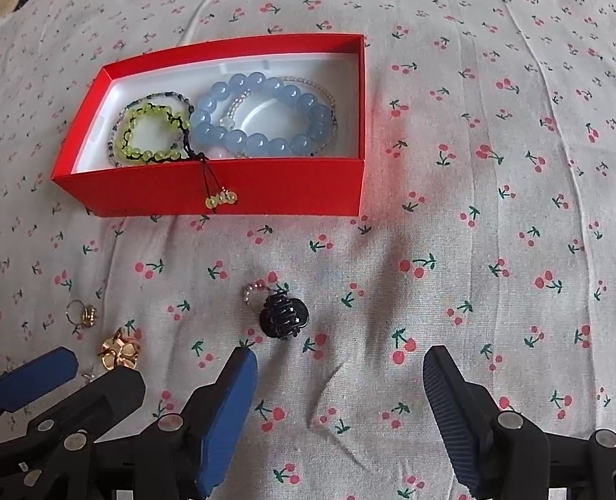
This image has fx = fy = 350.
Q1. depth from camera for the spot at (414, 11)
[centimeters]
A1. About 23.6 cm.

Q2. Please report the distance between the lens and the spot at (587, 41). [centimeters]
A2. About 21.8 cm.

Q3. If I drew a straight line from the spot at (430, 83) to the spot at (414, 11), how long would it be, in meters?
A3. About 0.091 m.

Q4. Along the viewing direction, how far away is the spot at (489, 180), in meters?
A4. About 0.182 m.

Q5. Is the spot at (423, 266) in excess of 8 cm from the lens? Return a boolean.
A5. True

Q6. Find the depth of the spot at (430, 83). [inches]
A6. About 8.4 in.

